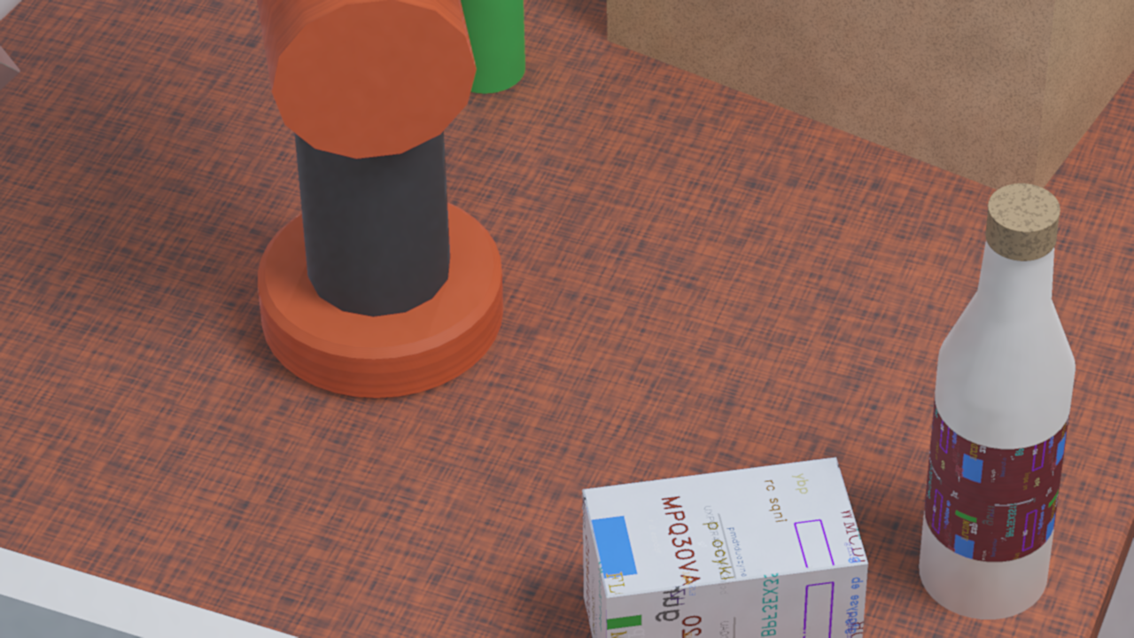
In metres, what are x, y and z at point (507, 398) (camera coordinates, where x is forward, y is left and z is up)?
(1.644, 0.030, -0.039)

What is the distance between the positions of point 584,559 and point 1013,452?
0.21 m

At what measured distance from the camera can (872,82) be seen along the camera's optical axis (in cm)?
174.9

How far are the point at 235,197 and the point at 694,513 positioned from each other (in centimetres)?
38.4

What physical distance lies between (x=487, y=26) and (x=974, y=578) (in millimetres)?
439

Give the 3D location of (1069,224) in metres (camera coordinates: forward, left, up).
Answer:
(1.728, -0.262, 0.049)

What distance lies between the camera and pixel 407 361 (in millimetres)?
1625

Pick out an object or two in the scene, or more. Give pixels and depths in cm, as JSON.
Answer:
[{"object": "box", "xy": [726, 556], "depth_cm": 146.7}]

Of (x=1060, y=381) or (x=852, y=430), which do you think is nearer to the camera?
(x=1060, y=381)

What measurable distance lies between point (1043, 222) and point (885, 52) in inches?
14.01

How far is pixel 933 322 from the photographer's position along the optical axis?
1.68 m

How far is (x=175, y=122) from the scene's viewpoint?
1.80 m

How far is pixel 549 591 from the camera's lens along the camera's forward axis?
155.4 cm

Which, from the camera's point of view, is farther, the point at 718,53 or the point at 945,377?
the point at 718,53

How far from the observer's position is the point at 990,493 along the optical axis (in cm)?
147.8

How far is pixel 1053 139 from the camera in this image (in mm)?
1733

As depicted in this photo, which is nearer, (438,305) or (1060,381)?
(1060,381)

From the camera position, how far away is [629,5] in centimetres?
181.3
